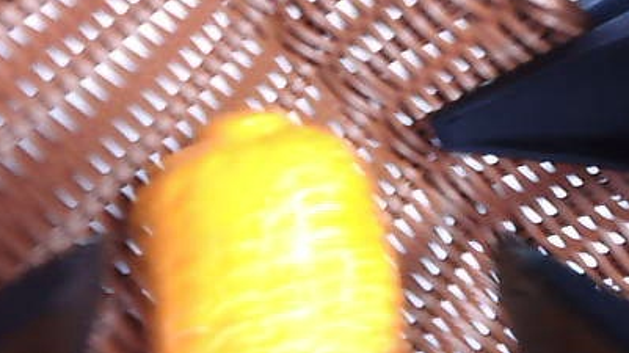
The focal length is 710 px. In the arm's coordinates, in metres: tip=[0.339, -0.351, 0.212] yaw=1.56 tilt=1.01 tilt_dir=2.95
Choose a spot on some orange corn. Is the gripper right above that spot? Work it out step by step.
Orange corn: at (276, 333)
Going straight down, the gripper lands at: (260, 323)
Error right in the picture: about 0.004 m
Error up in the picture: about -0.002 m
Picture right, in the arm's axes = (cos(yaw), sin(yaw)) = (cos(1.56), sin(1.56)) = (0.011, 1.000)
Picture up, in the arm's axes = (-sin(yaw), cos(yaw)) = (-1.000, 0.011)
Move = error right * picture right + error up * picture up = 0.004 * (0.011, 1.000) + (-0.002) * (-1.000, 0.011) = (0.002, 0.004) m
Goal = tip + move = (0.339, -0.351) + (0.002, 0.004) = (0.341, -0.347) m
Distance to move = sqrt(0.002^2 + 0.004^2) = 0.004 m
Lined up (within 0.02 m)? 0.004 < 0.02, so yes
